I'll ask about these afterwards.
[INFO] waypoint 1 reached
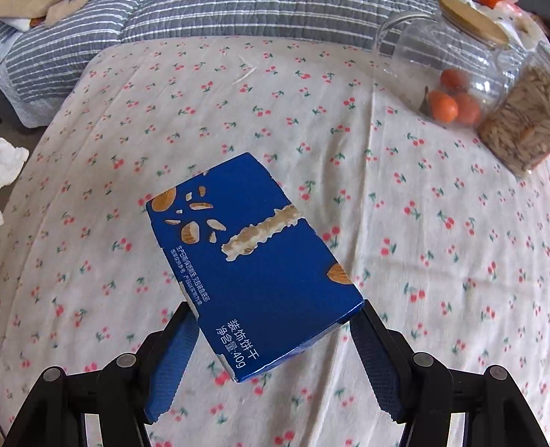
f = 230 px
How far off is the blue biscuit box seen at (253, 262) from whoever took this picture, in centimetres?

Somewhere near 9.7 cm.

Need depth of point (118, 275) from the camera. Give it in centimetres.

Approximately 18.3 cm.

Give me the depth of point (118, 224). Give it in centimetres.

The camera is 20.0 cm from point (118, 224).

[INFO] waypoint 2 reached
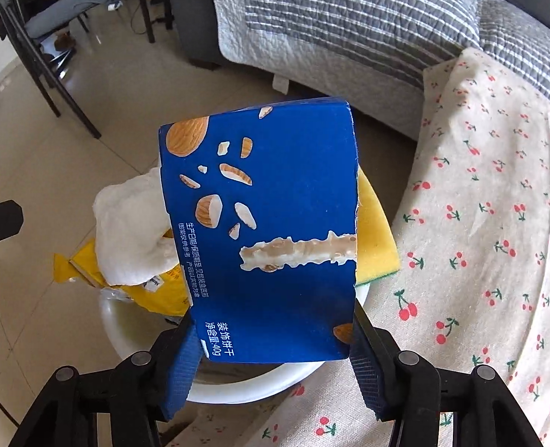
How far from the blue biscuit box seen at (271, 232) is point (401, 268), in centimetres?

8.7 cm

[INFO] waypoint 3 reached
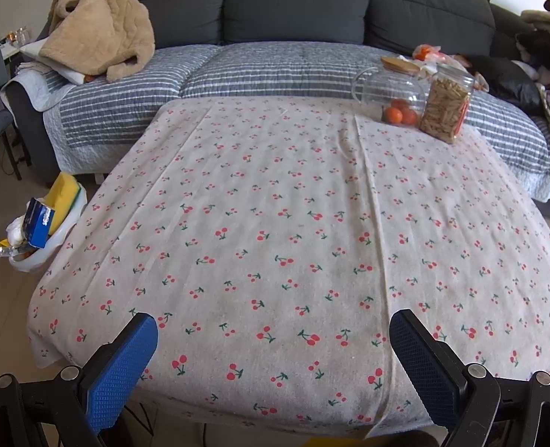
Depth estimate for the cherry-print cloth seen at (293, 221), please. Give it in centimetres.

Somewhere near 29.9 cm.

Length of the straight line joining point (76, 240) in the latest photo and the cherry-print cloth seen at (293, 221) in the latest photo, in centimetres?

About 27.9 cm, straight-line.

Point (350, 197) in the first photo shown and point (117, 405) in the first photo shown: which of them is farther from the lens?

That's point (350, 197) in the first photo shown.

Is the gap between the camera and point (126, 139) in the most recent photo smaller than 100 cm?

yes

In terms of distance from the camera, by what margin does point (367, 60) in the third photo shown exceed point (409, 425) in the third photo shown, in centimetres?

Just about 48.5 cm.

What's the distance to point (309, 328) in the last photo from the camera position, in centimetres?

The depth is 21.0 cm.

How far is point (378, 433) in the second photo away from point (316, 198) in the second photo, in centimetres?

Somewhere around 12.3 cm.

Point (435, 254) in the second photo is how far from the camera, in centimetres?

Approximately 13.4 cm.

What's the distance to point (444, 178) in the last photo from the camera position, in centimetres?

It's roughly 36.3 cm from the lens.

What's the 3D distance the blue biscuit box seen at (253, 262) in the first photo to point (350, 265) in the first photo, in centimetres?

Around 10.8 cm.

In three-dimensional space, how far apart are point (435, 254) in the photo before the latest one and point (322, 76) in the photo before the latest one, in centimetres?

~46.2 cm

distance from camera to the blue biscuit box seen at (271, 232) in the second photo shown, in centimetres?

Estimated at 8.4 cm.

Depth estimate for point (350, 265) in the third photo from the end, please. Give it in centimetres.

Estimated at 18.4 cm.

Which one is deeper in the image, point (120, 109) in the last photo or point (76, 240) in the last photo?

point (120, 109) in the last photo

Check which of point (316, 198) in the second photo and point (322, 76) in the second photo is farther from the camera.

My answer is point (322, 76) in the second photo.

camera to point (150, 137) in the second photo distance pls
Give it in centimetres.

The camera is 66.0 cm from point (150, 137) in the second photo.

